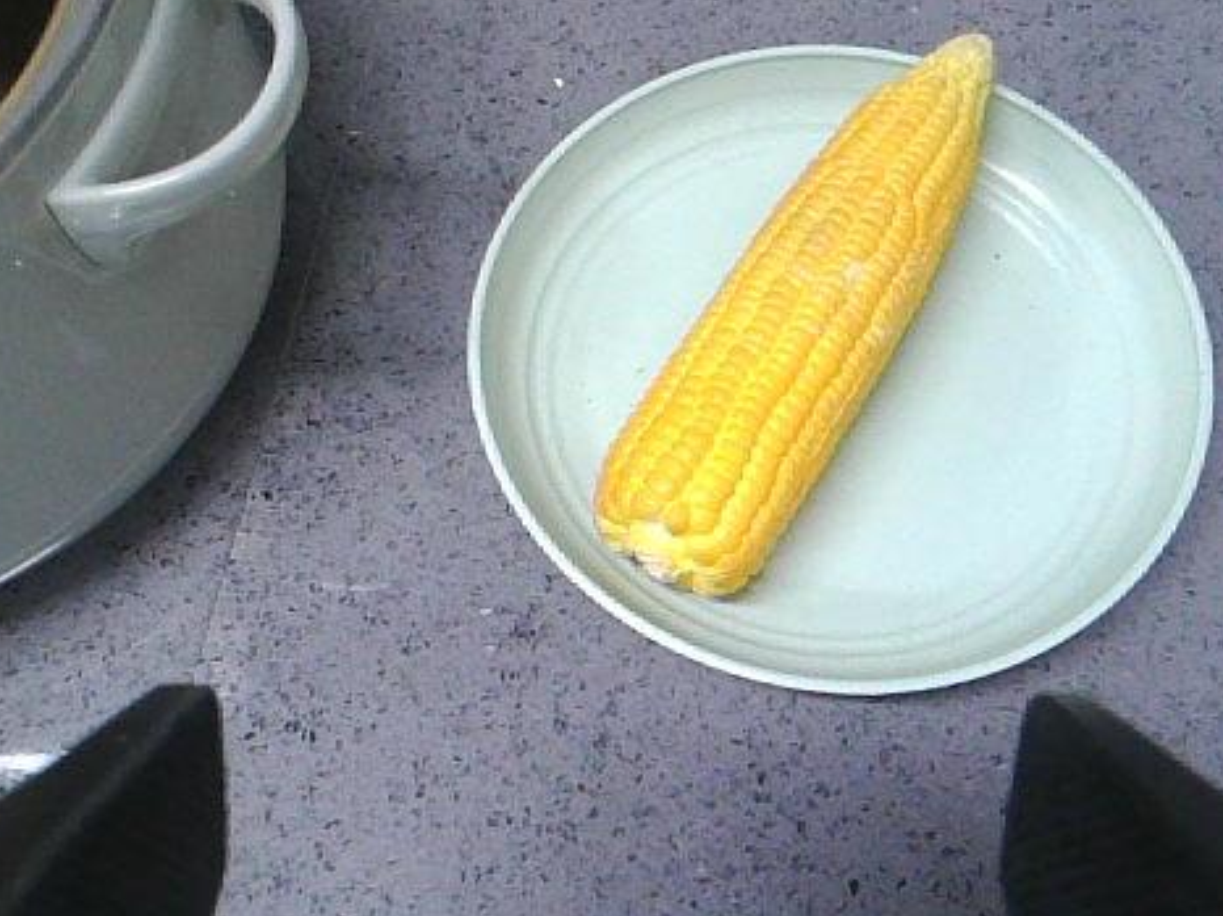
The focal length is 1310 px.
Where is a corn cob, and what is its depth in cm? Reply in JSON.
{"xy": [715, 463], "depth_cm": 30.7}
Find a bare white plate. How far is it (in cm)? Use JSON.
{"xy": [1011, 476], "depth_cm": 35.0}
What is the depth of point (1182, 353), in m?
0.347
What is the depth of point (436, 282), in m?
0.390
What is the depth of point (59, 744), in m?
0.333
